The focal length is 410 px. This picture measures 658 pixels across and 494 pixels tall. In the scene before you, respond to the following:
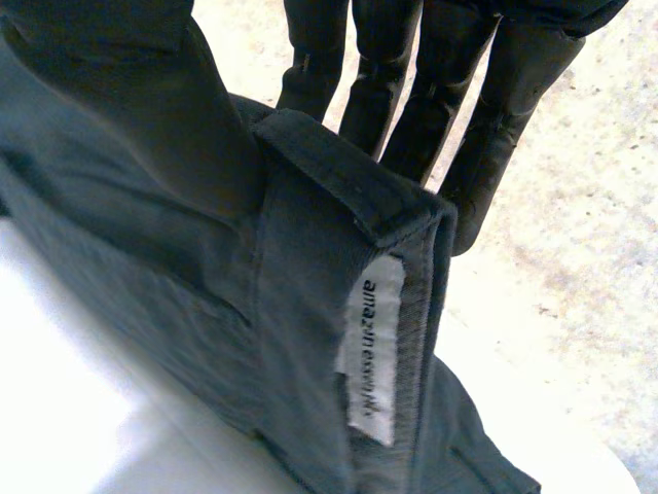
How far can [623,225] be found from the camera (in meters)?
0.59

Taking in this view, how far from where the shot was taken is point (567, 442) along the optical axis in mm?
571

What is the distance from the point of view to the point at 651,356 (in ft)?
1.96

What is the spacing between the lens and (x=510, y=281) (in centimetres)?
66.4

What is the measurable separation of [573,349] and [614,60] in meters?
0.43

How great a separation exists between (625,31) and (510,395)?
1.778ft

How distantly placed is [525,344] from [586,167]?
294 mm

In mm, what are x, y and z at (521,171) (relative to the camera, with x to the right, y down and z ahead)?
(311, -114, 638)

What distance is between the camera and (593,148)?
594 mm

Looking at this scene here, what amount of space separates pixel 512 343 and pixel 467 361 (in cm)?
12.1

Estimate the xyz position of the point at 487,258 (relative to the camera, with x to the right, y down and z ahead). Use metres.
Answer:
(0.271, 0.025, 0.675)

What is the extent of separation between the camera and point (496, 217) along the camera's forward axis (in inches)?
26.05

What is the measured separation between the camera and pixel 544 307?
2.129 feet

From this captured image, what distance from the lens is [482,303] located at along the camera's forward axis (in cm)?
68.7

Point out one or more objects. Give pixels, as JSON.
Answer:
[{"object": "white label", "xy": [372, 351]}, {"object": "waistband", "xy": [339, 197]}]
